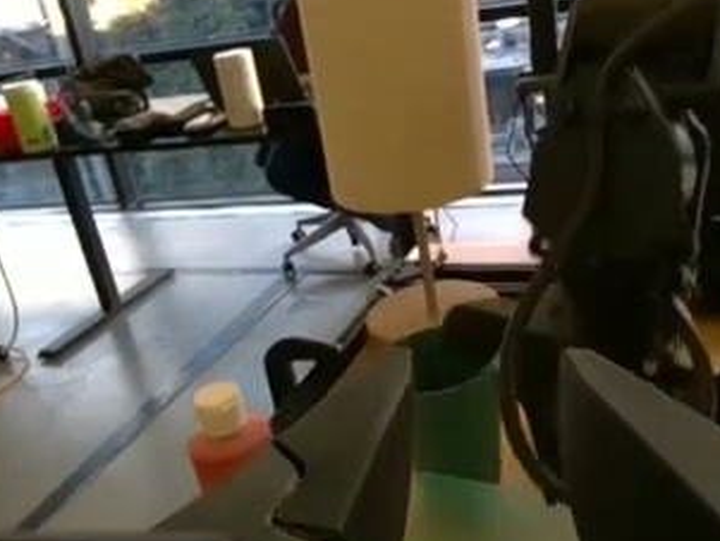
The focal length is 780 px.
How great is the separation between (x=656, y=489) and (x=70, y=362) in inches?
120.62

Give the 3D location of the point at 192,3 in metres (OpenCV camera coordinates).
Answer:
(-0.807, -1.299, 3.784)

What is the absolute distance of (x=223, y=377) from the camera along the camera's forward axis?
2615mm

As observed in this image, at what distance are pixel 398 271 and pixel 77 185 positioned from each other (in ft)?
7.545

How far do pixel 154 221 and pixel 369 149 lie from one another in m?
3.803

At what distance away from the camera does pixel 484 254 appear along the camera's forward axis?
946 mm

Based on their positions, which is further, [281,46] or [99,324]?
[99,324]

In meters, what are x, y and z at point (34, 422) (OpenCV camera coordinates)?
(-1.034, 0.484, 2.558)

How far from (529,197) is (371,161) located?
0.382m

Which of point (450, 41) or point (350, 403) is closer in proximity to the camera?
point (350, 403)

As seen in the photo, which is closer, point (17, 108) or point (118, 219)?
point (17, 108)

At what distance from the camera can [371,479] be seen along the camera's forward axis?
7.1cm

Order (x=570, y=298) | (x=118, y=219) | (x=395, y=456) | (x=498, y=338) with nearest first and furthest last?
(x=395, y=456)
(x=570, y=298)
(x=498, y=338)
(x=118, y=219)

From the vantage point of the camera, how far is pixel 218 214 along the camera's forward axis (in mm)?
4203

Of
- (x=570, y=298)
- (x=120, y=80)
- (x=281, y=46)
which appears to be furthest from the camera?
(x=120, y=80)

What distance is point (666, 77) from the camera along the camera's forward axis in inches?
13.23

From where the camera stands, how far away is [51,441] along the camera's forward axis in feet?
7.972

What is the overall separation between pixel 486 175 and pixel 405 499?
24.87 inches

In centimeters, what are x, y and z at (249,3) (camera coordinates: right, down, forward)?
(-51.5, -126.7, 367.5)

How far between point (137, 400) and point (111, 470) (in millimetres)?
363

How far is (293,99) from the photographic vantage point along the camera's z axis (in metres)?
2.298

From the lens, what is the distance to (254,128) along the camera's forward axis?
2.272 meters

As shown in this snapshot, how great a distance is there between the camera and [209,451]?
0.461 meters
